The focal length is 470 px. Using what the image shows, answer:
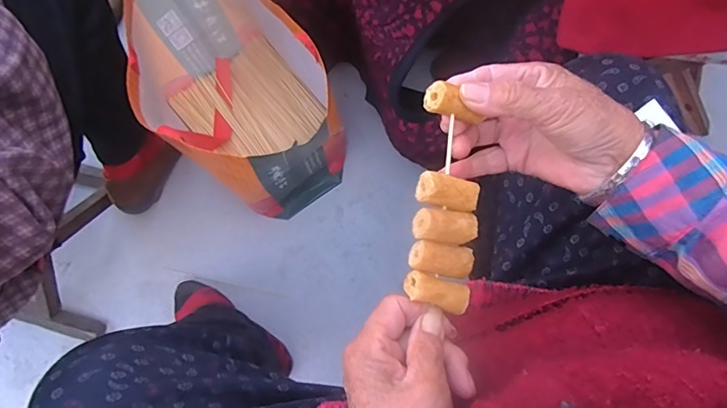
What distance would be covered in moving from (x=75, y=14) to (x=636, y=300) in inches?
24.16

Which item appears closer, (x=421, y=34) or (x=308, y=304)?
(x=421, y=34)

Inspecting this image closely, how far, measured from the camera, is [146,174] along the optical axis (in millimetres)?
734

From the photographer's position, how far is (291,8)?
621 millimetres

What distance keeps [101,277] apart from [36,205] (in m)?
0.472

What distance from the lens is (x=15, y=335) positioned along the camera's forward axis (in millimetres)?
773

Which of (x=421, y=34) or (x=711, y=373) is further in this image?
(x=421, y=34)

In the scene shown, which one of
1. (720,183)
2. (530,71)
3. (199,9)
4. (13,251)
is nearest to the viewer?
(720,183)

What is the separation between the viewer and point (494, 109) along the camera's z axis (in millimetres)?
288

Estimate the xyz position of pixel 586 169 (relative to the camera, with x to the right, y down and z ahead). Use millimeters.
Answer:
(140, -22, 294)

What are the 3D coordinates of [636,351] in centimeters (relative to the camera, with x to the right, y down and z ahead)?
(15.1, 8.1, 25.8)

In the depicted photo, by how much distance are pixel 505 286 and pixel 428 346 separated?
15.1cm

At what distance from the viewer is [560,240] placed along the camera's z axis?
1.348ft

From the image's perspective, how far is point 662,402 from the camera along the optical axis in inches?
9.17

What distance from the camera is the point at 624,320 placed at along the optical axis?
318mm

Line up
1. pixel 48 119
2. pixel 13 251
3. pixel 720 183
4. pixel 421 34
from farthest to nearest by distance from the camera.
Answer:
pixel 421 34 > pixel 48 119 > pixel 13 251 > pixel 720 183

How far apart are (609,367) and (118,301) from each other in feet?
2.554

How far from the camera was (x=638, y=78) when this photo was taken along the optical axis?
38.7 cm

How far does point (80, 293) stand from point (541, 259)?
29.33 inches

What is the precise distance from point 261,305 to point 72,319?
30.9cm

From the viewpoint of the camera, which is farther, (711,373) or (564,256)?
(564,256)

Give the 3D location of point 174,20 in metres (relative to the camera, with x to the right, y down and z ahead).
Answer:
(-0.272, -0.264, 0.673)

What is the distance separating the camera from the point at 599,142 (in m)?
0.277
